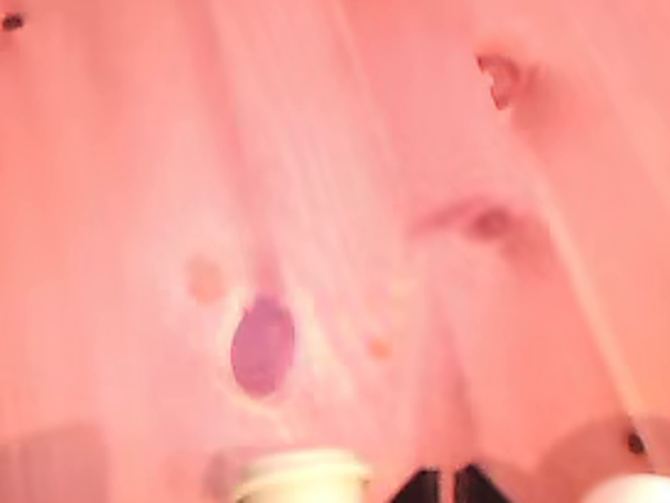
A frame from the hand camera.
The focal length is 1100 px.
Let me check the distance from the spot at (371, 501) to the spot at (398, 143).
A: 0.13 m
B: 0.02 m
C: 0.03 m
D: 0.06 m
A: 0.13 m
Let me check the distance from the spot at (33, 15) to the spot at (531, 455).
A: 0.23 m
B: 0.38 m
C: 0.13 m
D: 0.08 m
A: 0.23 m
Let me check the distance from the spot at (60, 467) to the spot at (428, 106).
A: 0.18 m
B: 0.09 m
A: 0.18 m
